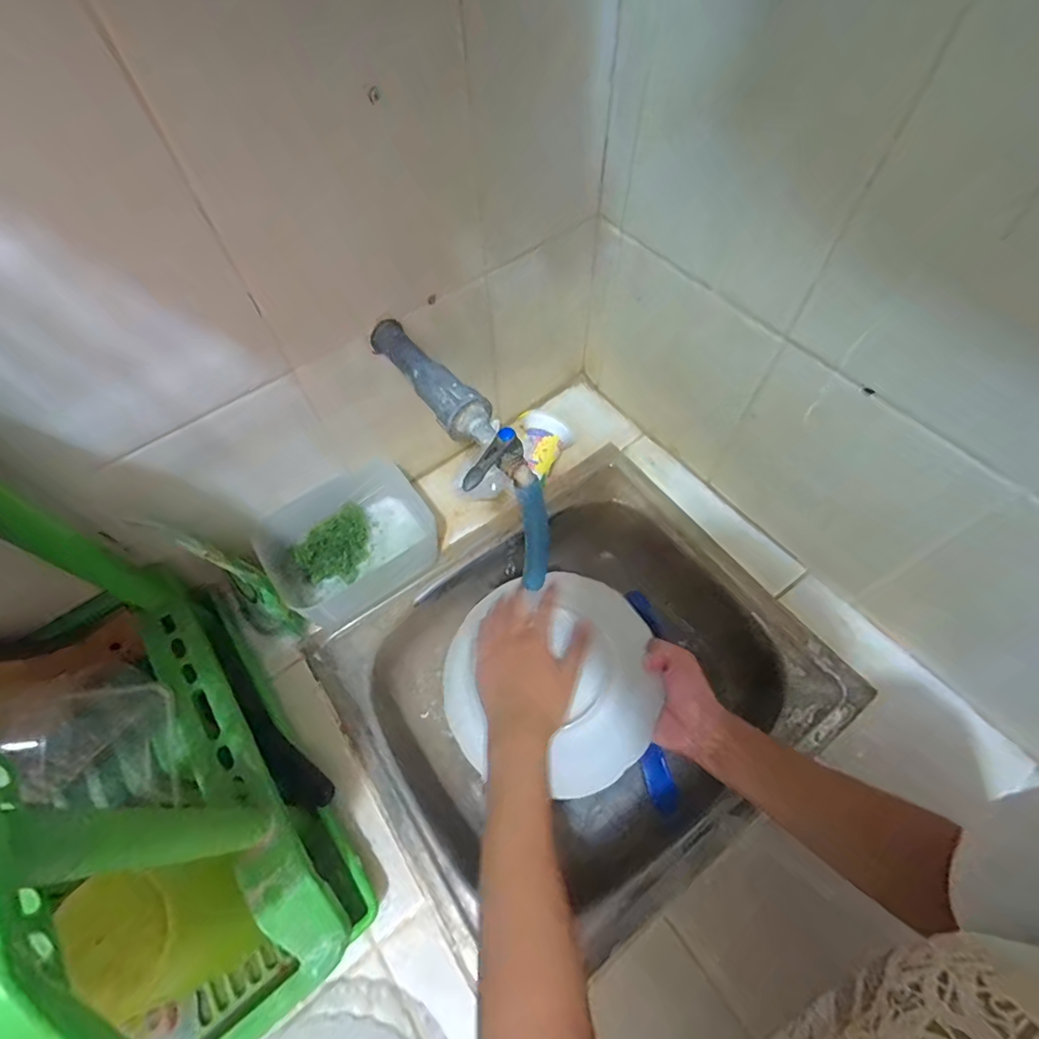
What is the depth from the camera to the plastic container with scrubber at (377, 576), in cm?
54.1
